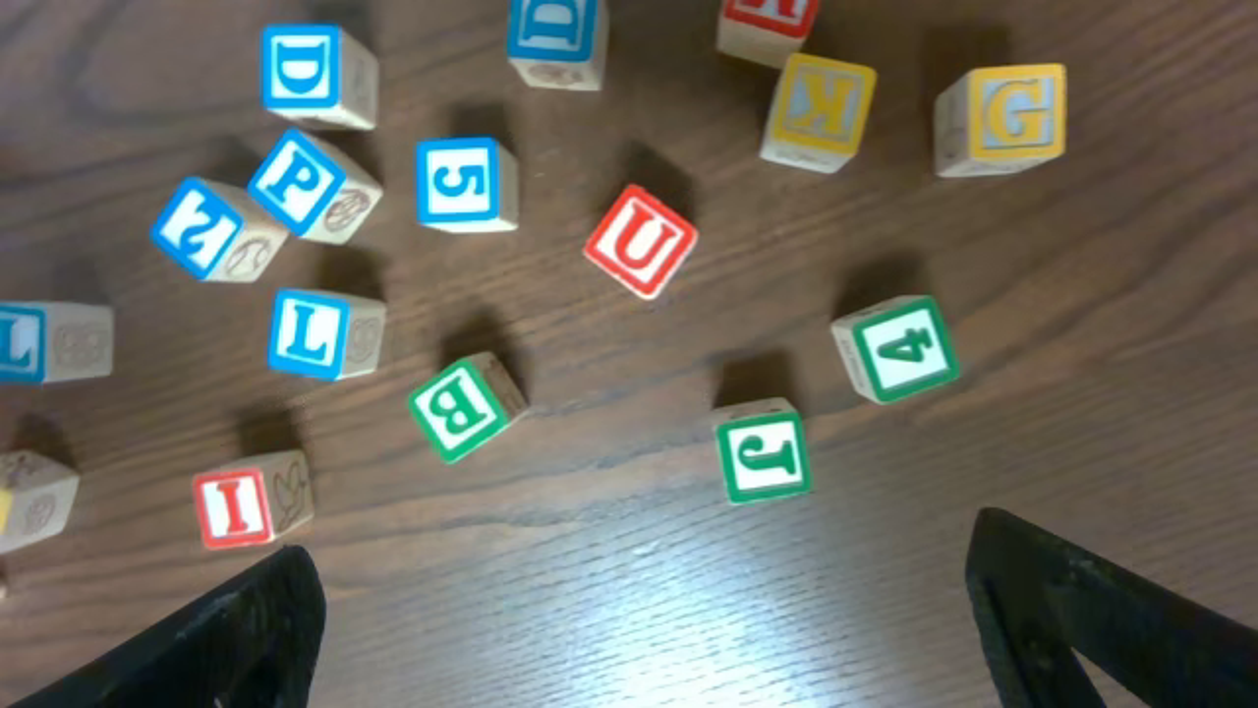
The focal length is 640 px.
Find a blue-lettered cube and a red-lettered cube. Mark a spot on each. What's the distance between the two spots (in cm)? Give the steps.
Blue-lettered cube: pixel (325, 323), depth ~ 23.9 cm
Red-lettered cube: pixel (643, 238), depth ~ 22.5 cm
Difference in the image plane ~ 12.3 cm
Depth difference = 23.9 - 22.5 = 1.4 cm
Distance = sqrt(difference in the image plane**2 + depth difference**2) = sqrt(12.3**2 + 1.4**2) = 12.4 cm
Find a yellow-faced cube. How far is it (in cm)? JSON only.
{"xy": [1003, 107], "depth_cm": 21.0}
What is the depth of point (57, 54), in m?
0.275
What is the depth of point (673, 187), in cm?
25.3
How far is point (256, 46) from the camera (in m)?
0.266
